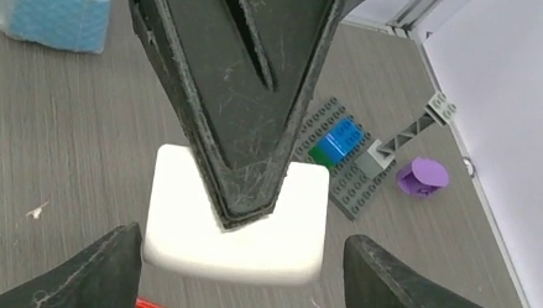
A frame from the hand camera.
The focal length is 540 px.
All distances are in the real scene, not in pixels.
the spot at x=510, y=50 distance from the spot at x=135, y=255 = 792 mm.
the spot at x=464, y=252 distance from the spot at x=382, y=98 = 245 mm.
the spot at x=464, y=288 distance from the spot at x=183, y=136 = 401 mm.
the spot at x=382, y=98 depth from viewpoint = 791 mm.
